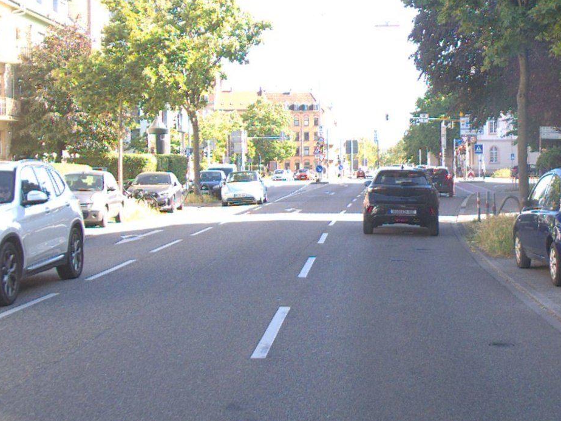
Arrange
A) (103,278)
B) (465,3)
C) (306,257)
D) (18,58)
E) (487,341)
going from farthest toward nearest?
1. (18,58)
2. (465,3)
3. (306,257)
4. (103,278)
5. (487,341)

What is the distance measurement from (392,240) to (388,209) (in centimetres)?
108

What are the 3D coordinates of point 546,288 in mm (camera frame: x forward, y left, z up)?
(12479, -3444, -969)

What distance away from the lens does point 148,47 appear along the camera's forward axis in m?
32.3

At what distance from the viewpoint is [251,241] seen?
793 inches

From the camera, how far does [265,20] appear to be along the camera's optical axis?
45.5 metres

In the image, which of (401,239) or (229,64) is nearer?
(401,239)

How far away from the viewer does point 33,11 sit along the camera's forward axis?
58.0 m

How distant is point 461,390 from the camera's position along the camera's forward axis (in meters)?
6.83

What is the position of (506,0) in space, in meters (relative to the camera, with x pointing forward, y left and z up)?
(17.94, -4.23, 3.74)

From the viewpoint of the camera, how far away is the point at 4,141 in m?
55.5

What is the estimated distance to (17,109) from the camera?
5516 centimetres

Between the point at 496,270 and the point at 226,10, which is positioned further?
the point at 226,10

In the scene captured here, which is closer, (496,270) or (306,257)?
(496,270)

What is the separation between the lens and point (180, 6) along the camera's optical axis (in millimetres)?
46072

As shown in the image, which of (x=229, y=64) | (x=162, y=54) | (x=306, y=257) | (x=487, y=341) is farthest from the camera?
(x=229, y=64)

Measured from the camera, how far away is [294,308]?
10.8 metres

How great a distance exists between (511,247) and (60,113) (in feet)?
134

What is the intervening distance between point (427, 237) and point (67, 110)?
36.5 meters

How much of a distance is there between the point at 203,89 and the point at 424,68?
11540 mm

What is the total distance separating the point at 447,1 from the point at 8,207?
953 centimetres

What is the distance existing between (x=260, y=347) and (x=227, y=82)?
37.3m

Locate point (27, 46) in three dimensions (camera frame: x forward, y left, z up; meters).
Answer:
(57.29, 14.29, 8.90)
